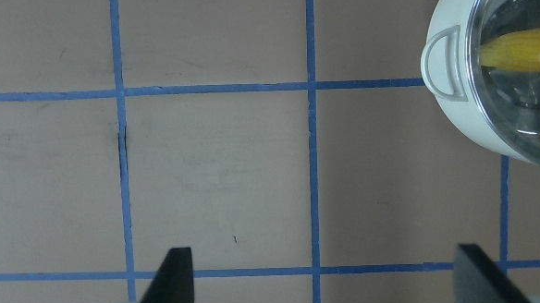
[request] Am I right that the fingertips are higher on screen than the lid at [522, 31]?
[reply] No.
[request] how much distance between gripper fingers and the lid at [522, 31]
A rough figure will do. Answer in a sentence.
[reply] The lid at [522, 31] sits 40 centimetres from the gripper's fingertips.
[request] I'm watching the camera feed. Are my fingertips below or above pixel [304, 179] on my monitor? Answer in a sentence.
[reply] The fingertips appear below pixel [304, 179] in the picture.
